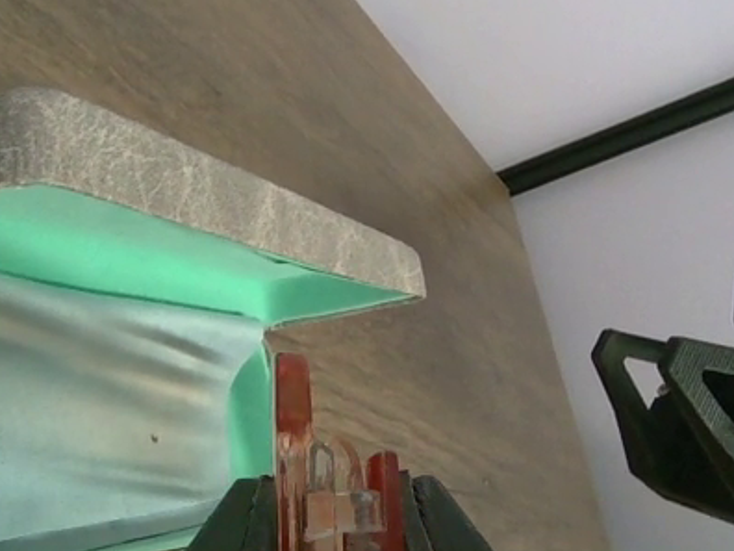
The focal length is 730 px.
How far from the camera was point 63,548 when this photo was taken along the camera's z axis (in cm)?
17.2

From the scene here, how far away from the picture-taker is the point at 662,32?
0.758m

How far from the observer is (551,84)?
31.57 inches

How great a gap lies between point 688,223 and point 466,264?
0.377 metres

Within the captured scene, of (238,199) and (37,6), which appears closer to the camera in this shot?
(238,199)

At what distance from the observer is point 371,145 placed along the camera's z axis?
50.9 centimetres

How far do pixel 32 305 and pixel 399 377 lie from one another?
258 mm

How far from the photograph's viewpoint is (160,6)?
1.018 ft

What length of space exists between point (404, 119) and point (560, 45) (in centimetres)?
23.8

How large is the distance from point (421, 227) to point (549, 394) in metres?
0.281

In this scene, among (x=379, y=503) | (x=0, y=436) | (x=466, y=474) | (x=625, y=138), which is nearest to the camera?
(x=379, y=503)

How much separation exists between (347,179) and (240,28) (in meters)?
0.112

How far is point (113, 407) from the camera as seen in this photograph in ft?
0.664

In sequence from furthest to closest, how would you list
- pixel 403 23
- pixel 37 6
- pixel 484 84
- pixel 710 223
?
pixel 710 223, pixel 484 84, pixel 403 23, pixel 37 6

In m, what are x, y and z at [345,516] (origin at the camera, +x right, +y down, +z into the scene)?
(-0.002, 0.026, 0.078)

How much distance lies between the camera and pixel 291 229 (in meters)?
0.164

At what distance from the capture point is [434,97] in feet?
2.572

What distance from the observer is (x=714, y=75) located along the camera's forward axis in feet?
2.786

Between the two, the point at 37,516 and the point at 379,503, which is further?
the point at 37,516

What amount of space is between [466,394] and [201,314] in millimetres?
307

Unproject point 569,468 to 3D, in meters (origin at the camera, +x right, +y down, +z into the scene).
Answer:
(0.193, 0.184, 0.707)

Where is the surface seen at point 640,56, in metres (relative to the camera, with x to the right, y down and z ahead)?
(0.295, -0.237, 0.790)

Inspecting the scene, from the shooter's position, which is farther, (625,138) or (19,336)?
(625,138)
